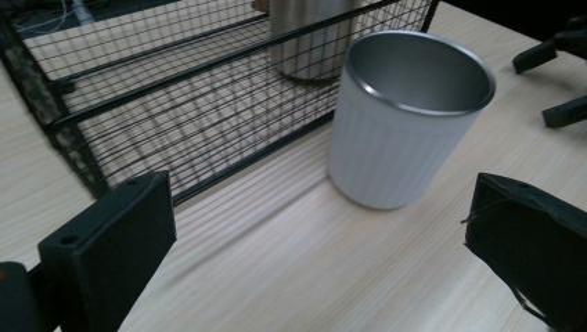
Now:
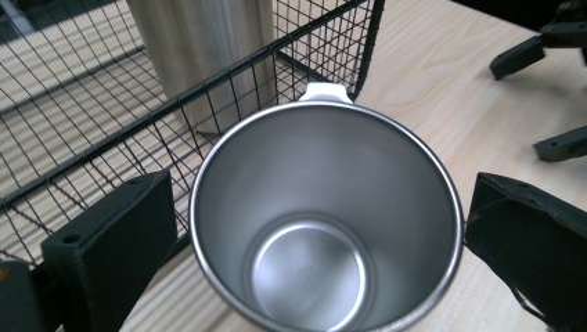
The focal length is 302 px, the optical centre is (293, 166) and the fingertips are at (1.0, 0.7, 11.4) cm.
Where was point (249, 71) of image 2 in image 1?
[337, 25]
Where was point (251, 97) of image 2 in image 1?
[332, 45]
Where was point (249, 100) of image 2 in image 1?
[331, 47]
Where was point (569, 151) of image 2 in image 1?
[568, 117]
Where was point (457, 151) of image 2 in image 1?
[482, 114]
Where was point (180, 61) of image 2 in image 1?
[294, 17]
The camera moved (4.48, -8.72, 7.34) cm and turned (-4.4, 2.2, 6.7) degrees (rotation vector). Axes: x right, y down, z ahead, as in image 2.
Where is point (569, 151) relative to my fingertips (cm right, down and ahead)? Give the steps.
Match in image 1: (568, 117)
Lens distortion: small
Without the rotation = (568, 117) rotated by (4.4, -2.2, -6.7) degrees = (544, 64)
Parallax in y = 64 − 151 = -87 px
Pixels from centre = 64 − 166 = -102 px
Depth = (focal length × move down − pixels from centre × move ahead) ÷ parallax = (302 × (-8.72) − (-102) × 7.34) ÷ (-87) = (-2633.44 − (-748.68)) ÷ (-87) = -1884.76 ÷ (-87) = 21.7 cm
Right of the camera ≈ 20.1 cm
Down from the camera ≈ -1.1 cm
Offset = (right, down, depth) − fingertips = (20.1, -1.1, 21.7) − (1.0, 0.7, 11.4) = (19.1, -1.8, 10.3) cm
Would the fingertips close on that exact spot? no
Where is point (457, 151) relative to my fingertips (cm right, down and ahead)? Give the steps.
Match in image 1: (482, 114)
Lens distortion: small
Without the rotation = (482, 114) rotated by (4.4, -2.2, -6.7) degrees = (461, 70)
Parallax in y = 70 − 151 = -81 px
Pixels from centre = 70 − 166 = -96 px
Depth = (focal length × move down − pixels from centre × move ahead) ÷ parallax = (302 × (-8.72) − (-96) × 7.34) ÷ (-81) = (-2633.44 − (-704.64)) ÷ (-81) = -1928.8 ÷ (-81) = 23.8 cm
Right of the camera = (x − centre x) × depth ÷ focal length = (457 − 293) × 23.8 ÷ 302 = 12.9 cm
Down from the camera = (y − centre y) × depth ÷ focal length = (151 − 166) × 23.8 ÷ 302 = -1.2 cm
Offset = (right, down, depth) − fingertips = (12.9, -1.2, 23.8) − (1.0, 0.7, 11.4) = (11.9, -1.9, 12.4) cm
Would the fingertips close on that exact spot? no
